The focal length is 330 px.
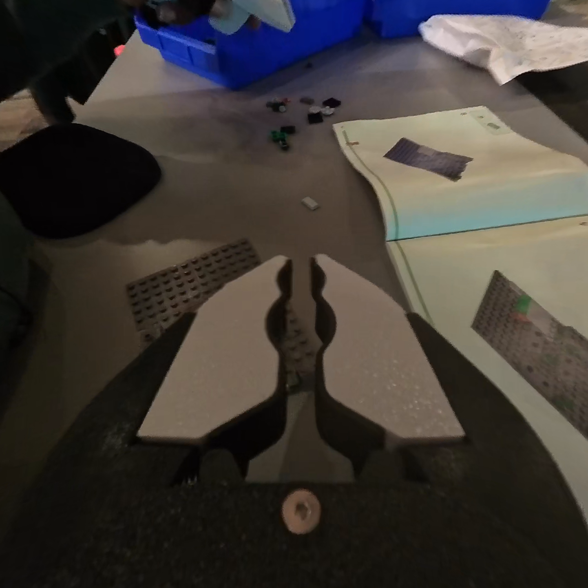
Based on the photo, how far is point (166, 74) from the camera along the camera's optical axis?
1.565 feet

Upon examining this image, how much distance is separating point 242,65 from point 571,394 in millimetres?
470

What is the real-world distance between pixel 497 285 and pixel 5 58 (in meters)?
0.469

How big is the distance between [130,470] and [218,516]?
0.020 m

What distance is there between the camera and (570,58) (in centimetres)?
36.2

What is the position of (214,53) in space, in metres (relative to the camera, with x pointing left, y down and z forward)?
(0.095, -0.289, 0.382)

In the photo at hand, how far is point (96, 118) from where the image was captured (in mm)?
408

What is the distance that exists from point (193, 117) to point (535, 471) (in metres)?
0.449

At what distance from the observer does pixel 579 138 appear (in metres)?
0.316

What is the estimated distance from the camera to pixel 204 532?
0.160 feet

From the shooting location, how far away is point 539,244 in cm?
23.7

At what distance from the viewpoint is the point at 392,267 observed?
0.240 m

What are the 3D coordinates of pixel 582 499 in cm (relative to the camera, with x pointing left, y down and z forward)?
(-13.3, 9.4, 15.2)

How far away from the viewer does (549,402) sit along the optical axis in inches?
6.95

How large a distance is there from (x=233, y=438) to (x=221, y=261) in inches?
7.83

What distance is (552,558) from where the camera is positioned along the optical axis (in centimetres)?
4.9

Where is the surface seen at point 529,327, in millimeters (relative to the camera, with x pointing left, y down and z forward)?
(-146, 20, 202)

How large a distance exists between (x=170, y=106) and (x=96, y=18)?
125 mm
